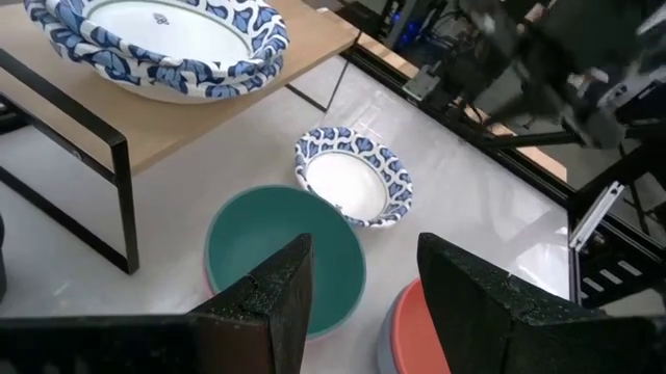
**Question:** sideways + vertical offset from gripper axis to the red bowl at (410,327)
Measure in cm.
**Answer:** Right 6.4 centimeters, down 18.9 centimeters.

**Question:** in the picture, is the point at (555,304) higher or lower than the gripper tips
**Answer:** Lower.

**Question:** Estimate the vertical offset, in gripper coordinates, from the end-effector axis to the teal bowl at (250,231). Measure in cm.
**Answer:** Down 9.5 centimeters.

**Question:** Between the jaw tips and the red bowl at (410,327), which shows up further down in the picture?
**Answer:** The red bowl at (410,327).

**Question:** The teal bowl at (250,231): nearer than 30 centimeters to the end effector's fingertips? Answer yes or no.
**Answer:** Yes.

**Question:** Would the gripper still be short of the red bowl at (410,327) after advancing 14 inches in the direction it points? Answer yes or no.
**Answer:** No.

